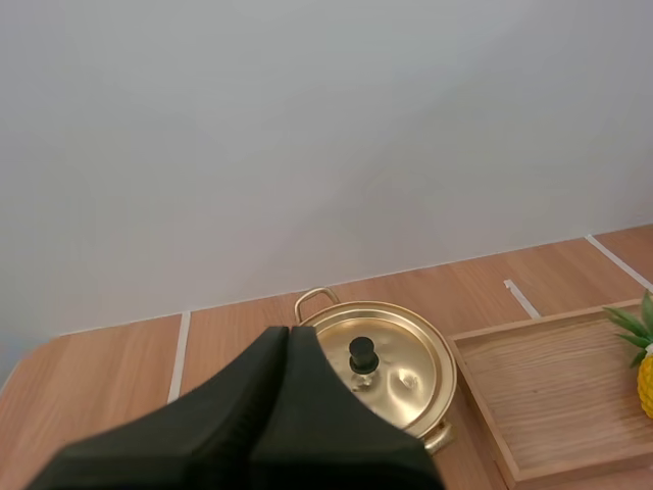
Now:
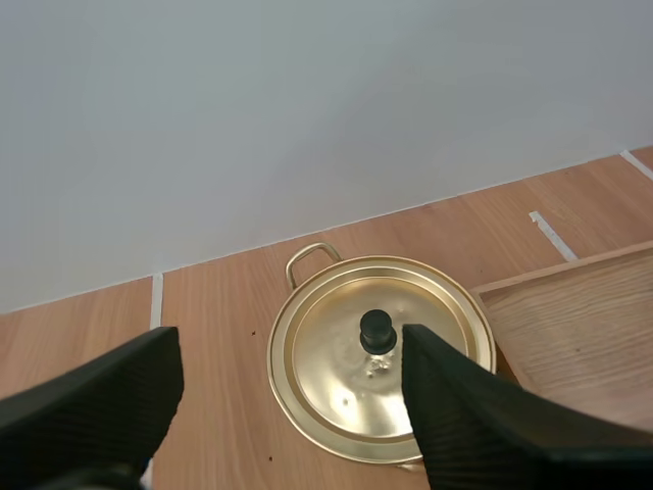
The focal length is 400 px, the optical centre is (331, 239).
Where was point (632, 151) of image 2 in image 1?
[595, 235]
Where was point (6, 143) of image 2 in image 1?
[97, 196]
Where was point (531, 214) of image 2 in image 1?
[505, 282]
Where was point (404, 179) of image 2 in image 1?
[398, 246]
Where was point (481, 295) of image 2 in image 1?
[455, 341]
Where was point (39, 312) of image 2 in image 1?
[83, 338]
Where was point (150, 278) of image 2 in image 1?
[180, 315]
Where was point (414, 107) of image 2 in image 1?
[405, 189]
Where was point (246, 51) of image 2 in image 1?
[279, 141]
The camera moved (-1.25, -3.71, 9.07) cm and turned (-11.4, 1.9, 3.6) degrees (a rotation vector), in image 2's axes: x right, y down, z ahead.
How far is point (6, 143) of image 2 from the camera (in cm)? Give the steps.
Same point in image 1: (97, 196)
Lens distortion: small
With the camera's turn undone = (97, 196) rotated by (11.4, -1.9, -3.6) degrees = (64, 127)
Parallax in x = 64 − 6 = 58 px
Pixels from centre = 64 − 331 = -267 px
Depth = (focal length × move right − pixels from centre × move ahead) / parallax = (400 × (-1.25) − (-267) × 9.07) / 58 = (-500 − (-2421.69)) / 58 = 1921.69 / 58 = 33.1 cm
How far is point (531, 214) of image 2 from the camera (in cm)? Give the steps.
Same point in image 1: (505, 282)
Lens distortion: small
With the camera's turn undone = (505, 282) rotated by (11.4, -1.9, -3.6) degrees = (489, 192)
Parallax in x = 489 − 531 = -42 px
Pixels from centre = 489 − 331 = 158 px
Depth = (focal length × move right − pixels from centre × move ahead) / parallax = (400 × (-1.25) − 158 × 9.07) / (-42) = (-500 − 1433.06) / (-42) = -1933.06 / (-42) = 46.0 cm
